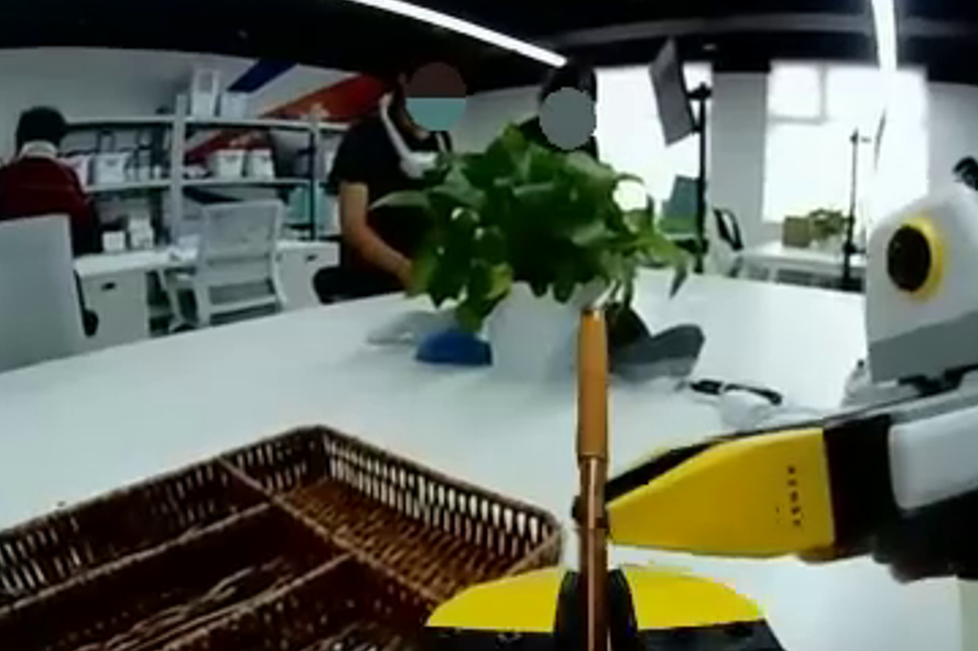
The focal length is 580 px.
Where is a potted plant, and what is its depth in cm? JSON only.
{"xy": [532, 241], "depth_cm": 66.3}
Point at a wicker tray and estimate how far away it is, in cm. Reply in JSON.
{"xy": [328, 570], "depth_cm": 26.4}
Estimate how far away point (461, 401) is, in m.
0.66
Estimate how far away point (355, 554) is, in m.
0.28
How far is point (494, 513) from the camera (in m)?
0.35
